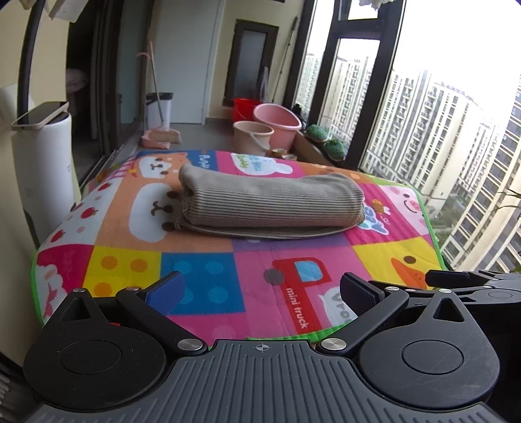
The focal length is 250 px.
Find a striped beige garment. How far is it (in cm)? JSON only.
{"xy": [270, 205], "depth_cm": 35.0}
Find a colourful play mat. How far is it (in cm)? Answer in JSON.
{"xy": [208, 277], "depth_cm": 29.4}
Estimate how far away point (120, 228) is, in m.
0.317
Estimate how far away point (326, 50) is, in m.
1.619
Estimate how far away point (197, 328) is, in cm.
23.4
